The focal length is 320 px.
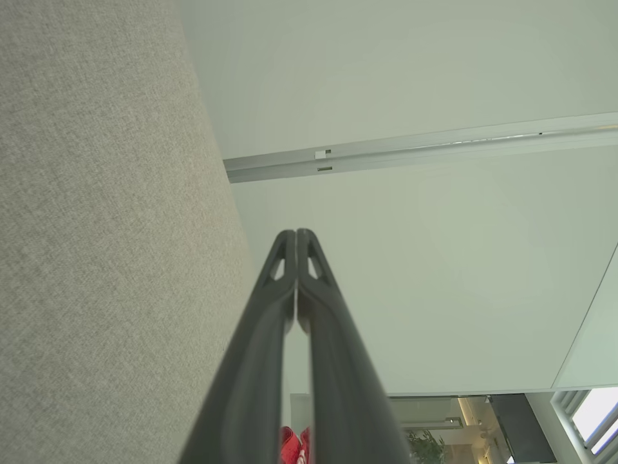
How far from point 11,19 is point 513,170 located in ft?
2.834

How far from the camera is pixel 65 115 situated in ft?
0.510

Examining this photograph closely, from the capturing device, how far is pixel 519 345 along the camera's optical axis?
1.070m

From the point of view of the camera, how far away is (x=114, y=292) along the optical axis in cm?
18.6

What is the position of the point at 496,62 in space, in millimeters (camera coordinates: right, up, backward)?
(366, 331, -602)

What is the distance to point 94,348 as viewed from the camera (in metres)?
0.170

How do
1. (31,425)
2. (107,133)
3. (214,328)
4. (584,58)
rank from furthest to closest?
1. (584,58)
2. (214,328)
3. (107,133)
4. (31,425)

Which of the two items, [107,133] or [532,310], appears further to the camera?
[532,310]

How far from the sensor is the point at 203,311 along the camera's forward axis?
0.983ft

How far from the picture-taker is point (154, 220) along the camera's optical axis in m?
0.230

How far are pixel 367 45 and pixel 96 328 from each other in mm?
640

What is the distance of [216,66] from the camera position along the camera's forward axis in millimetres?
618

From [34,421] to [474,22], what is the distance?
2.547 feet

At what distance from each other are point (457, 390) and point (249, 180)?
1.104 metres

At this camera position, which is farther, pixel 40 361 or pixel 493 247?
pixel 493 247

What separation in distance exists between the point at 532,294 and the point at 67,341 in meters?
1.120

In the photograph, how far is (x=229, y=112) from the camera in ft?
2.199

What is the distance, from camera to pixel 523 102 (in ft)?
2.109

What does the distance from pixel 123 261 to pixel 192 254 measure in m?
0.090

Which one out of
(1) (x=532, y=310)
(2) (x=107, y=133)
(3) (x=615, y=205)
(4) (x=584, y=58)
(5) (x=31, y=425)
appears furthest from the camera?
(1) (x=532, y=310)

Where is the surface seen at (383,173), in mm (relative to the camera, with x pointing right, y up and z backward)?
(181, 142, -748)

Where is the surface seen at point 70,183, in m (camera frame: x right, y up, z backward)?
(-0.130, 0.027, -0.158)

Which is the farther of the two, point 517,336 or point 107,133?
point 517,336
